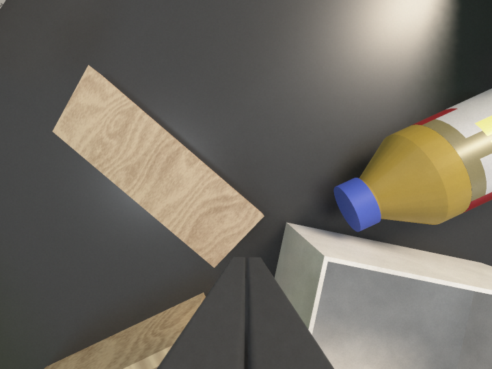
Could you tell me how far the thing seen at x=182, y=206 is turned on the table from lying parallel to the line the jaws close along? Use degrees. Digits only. 40
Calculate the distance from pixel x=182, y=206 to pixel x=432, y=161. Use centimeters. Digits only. 14.9
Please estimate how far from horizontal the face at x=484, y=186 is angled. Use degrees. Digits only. 26
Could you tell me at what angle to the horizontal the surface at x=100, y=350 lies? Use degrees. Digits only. 90
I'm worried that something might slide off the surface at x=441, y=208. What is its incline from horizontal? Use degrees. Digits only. 45
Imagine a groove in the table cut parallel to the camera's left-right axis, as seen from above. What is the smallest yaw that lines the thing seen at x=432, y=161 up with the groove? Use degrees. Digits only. 24
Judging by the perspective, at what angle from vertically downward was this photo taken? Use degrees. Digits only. 2
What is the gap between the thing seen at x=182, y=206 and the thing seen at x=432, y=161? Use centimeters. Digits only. 4.7
